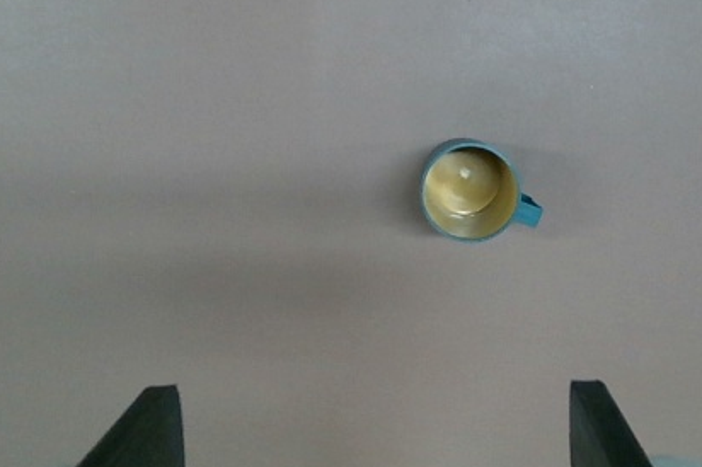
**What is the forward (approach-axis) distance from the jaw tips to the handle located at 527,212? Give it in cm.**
Around 39.7 cm to go.

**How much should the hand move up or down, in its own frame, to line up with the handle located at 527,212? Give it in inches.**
Go 1.4 in down.

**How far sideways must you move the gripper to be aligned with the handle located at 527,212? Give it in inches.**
From here, 4.2 in right.

